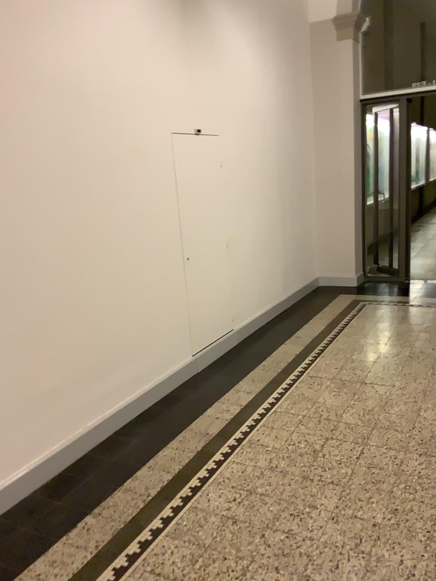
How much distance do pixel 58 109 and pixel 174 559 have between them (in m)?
2.15

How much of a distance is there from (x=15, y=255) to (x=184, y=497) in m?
1.37

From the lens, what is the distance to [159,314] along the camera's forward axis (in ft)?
11.7

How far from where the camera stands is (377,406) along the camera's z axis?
3174 mm

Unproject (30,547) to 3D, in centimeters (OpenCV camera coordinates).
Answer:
(-77, 106, 216)

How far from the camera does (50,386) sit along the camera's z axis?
2704mm

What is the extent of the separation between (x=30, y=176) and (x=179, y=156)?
137 cm

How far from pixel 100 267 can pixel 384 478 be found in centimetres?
186

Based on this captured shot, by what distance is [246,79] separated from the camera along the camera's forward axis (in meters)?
4.57

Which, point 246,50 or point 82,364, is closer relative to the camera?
point 82,364

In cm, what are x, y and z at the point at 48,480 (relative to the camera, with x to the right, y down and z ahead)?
(-85, 95, 263)

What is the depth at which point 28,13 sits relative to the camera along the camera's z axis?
97.5 inches

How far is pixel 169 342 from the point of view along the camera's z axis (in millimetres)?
3689

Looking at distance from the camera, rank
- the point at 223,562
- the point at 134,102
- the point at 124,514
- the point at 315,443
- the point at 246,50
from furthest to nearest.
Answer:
the point at 246,50 → the point at 134,102 → the point at 315,443 → the point at 124,514 → the point at 223,562

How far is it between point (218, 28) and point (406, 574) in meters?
3.87

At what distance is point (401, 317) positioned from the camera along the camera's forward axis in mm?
4808

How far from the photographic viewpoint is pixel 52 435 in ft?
8.98

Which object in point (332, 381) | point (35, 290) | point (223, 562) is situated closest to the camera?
point (223, 562)

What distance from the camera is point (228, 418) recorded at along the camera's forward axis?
3160 millimetres

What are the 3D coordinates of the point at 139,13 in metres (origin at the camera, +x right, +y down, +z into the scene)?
(-0.48, -1.69, 3.20)

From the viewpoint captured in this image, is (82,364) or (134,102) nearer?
(82,364)

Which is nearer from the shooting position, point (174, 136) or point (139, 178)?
point (139, 178)

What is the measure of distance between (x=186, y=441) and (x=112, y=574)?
1.00 meters
